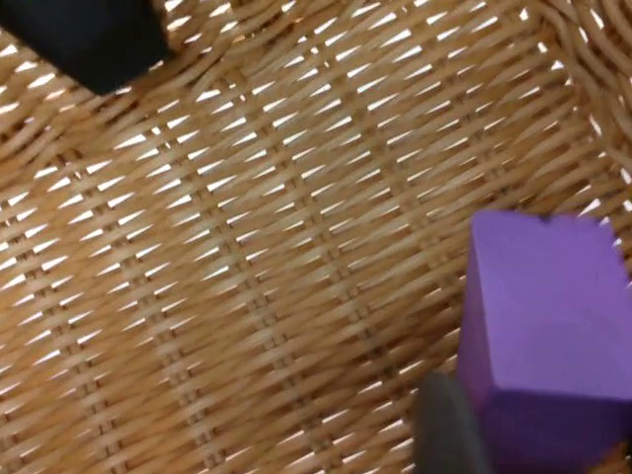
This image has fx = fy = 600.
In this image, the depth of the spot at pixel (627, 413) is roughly 0.12 m.
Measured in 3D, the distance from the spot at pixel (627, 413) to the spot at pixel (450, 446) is 0.05 m.
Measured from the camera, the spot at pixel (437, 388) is 0.11 m away.
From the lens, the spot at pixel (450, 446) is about 0.09 m away.
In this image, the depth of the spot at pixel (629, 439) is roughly 0.12 m.
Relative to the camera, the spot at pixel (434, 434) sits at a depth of 0.09 m.
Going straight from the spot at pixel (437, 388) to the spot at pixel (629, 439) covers 0.05 m.
